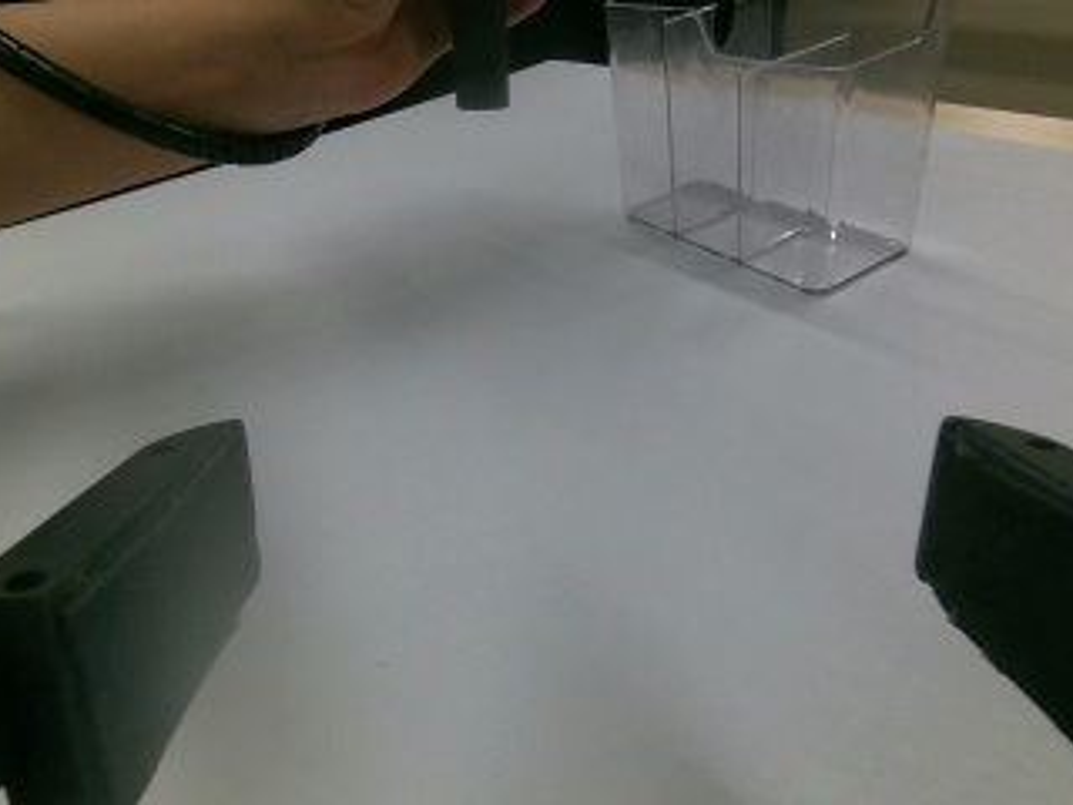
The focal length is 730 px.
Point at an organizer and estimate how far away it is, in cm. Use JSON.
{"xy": [772, 92], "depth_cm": 25.6}
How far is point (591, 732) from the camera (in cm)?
15.9
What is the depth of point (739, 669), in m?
0.165
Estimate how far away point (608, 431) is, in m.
0.240
